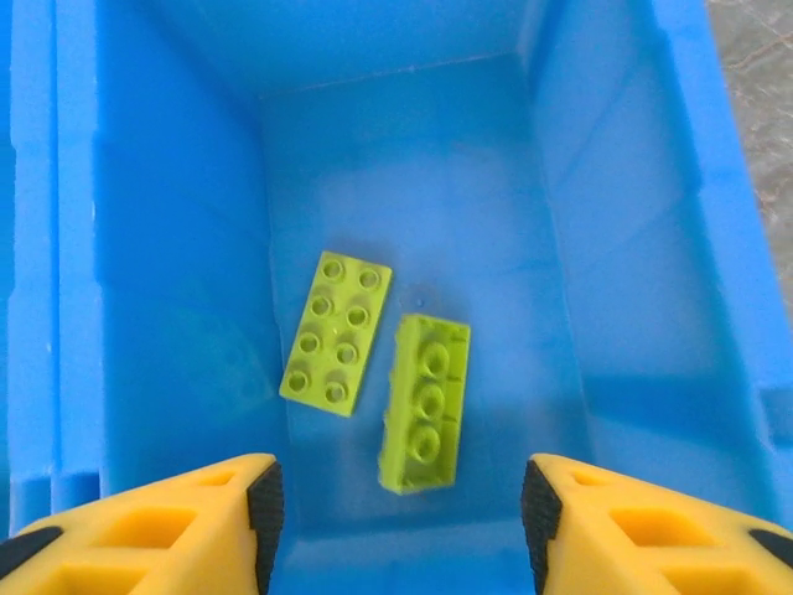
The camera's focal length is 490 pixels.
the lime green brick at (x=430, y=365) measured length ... 63 mm
